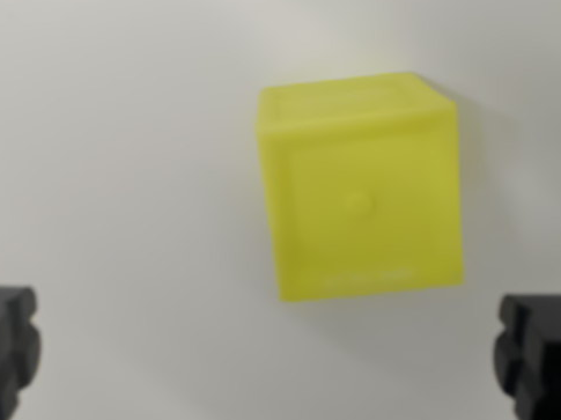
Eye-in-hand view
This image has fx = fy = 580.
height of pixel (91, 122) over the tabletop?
Measured up from the tabletop, pixel (91, 122) is at 0.0cm.

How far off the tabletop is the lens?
The lens's height over the tabletop is 20.8cm.

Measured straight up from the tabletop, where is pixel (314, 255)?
Measured up from the tabletop, pixel (314, 255) is at 4.8cm.

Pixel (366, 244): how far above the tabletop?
Relative to the tabletop, the height of pixel (366, 244) is 4.7cm.

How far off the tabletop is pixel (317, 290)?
Pixel (317, 290) is 4.8cm above the tabletop.

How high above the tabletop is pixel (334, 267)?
Pixel (334, 267) is 4.8cm above the tabletop.

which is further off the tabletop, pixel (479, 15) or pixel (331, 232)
Of pixel (479, 15) and pixel (331, 232), pixel (331, 232) is higher.

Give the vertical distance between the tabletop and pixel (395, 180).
Relative to the tabletop, the height of pixel (395, 180) is 4.7cm.

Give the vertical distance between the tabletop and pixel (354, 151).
Relative to the tabletop, the height of pixel (354, 151) is 4.7cm.

